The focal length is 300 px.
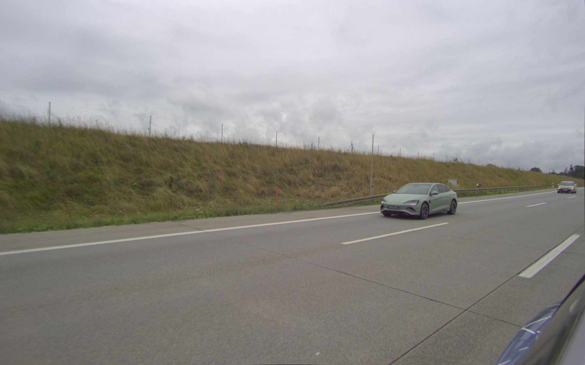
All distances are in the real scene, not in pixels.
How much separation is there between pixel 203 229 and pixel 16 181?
9.39 metres

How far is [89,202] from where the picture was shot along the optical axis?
13411mm

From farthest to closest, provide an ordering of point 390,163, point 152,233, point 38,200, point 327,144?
point 390,163
point 327,144
point 38,200
point 152,233

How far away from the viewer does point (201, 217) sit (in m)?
12.7

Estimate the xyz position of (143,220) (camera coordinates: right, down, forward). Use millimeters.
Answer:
(-5506, 1524, 11449)

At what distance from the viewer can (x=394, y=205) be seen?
12834 millimetres

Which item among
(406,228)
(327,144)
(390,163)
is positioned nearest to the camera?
(406,228)

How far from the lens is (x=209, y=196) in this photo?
16942mm

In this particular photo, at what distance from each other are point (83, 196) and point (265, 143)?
1403 cm

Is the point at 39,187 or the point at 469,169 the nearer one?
the point at 39,187

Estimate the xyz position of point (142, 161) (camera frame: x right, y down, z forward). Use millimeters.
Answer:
(-8198, -960, 16980)

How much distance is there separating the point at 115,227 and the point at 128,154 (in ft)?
28.6

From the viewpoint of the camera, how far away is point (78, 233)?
28.3ft

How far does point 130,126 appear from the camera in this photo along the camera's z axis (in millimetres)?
18528

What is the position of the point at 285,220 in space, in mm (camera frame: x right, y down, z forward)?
(-142, 1519, 11656)

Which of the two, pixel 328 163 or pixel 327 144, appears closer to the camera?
pixel 328 163

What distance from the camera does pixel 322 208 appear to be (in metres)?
16.3

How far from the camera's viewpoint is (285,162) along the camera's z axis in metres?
23.8

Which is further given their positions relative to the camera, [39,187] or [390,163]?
[390,163]

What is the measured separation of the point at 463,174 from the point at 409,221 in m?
39.3

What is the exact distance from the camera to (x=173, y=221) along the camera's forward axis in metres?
11.1

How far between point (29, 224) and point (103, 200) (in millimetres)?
4719

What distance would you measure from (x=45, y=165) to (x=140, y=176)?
3955 mm
